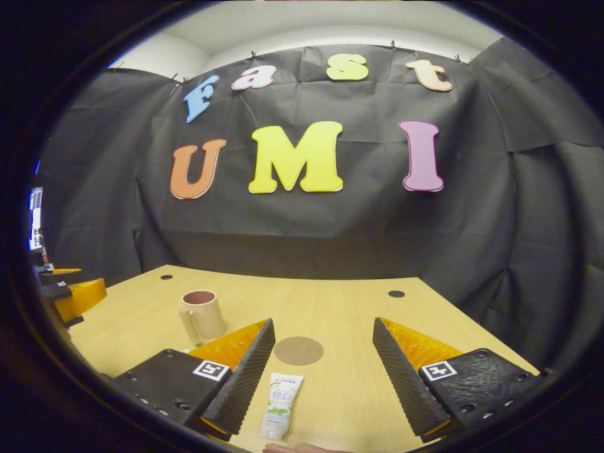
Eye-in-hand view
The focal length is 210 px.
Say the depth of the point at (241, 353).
I'd say 3.5 in.

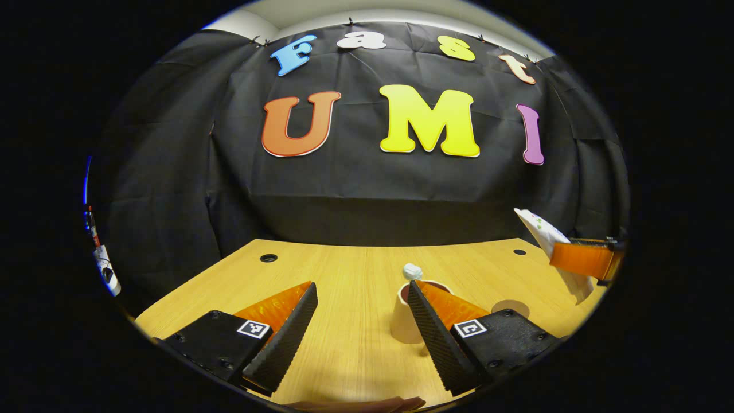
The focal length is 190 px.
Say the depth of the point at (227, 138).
I'd say 20.0 in.

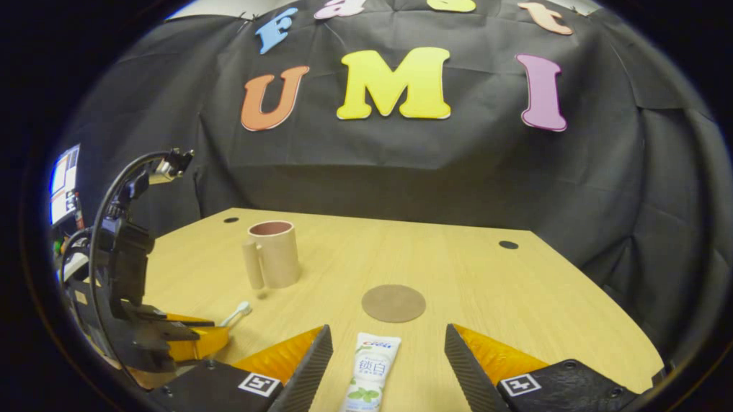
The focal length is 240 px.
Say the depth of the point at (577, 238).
I'd say 18.3 in.

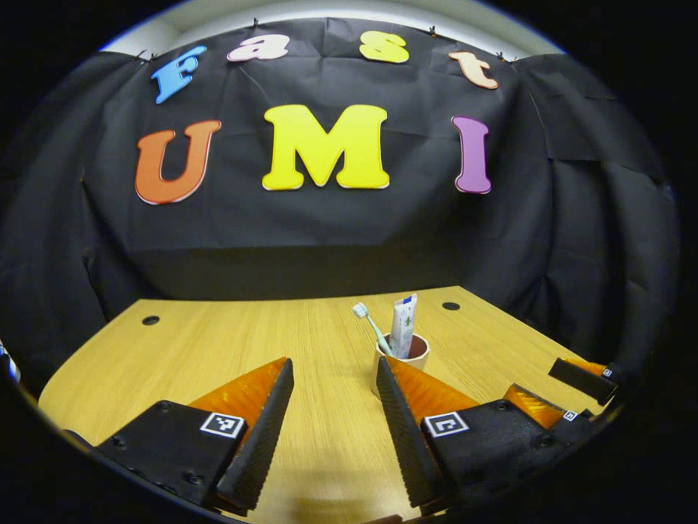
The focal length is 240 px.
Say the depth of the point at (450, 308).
I'd say 25.9 in.

